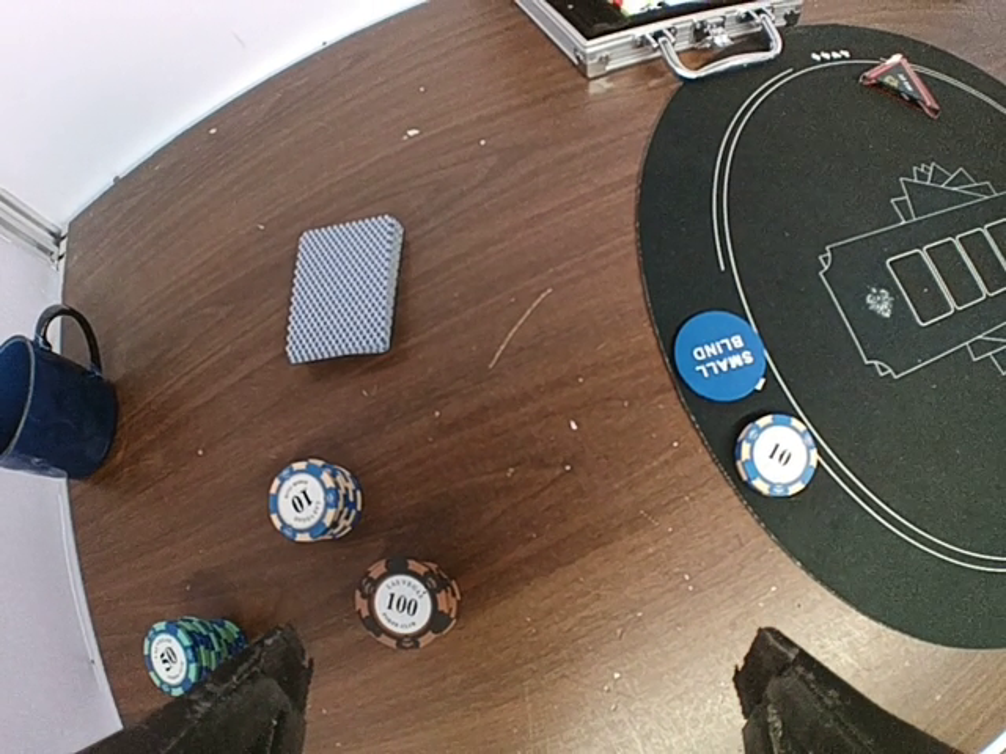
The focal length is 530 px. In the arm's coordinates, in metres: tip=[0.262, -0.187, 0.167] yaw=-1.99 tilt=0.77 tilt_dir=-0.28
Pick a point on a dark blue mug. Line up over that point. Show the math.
Dark blue mug: pixel (57, 401)
Where the gripper would land: (566, 608)
Offset right in the picture: about -0.314 m
Offset up in the picture: about 0.095 m
Picture right, in the arm's axes = (cos(yaw), sin(yaw)) = (cos(-1.99), sin(-1.99)) = (-0.407, -0.913)
Picture up, in the arm's axes = (-sin(yaw), cos(yaw)) = (0.913, -0.407)
Move = offset right * picture right + offset up * picture up = -0.314 * (-0.407, -0.913) + 0.095 * (0.913, -0.407) = (0.215, 0.248) m
Target = tip + move = (0.262, -0.187) + (0.215, 0.248) = (0.477, 0.061) m
Distance to move = sqrt(0.215^2 + 0.248^2) = 0.328 m
Lined up already (within 0.02 m)? 0.328 >= 0.02, so no
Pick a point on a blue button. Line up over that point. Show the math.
Blue button: pixel (720, 362)
Where the gripper would land: (566, 608)
Offset right in the picture: about 0.081 m
Offset up in the picture: about 0.118 m
Picture right, in the arm's axes = (cos(yaw), sin(yaw)) = (cos(-1.99), sin(-1.99)) = (-0.407, -0.913)
Picture up, in the arm's axes = (-sin(yaw), cos(yaw)) = (0.913, -0.407)
Move = offset right * picture right + offset up * picture up = 0.081 * (-0.407, -0.913) + 0.118 * (0.913, -0.407) = (0.075, -0.122) m
Target = tip + move = (0.262, -0.187) + (0.075, -0.122) = (0.337, -0.309) m
Distance to move = sqrt(0.075^2 + (-0.122)^2) = 0.143 m
Lined up already (within 0.02 m)? 0.143 >= 0.02, so no
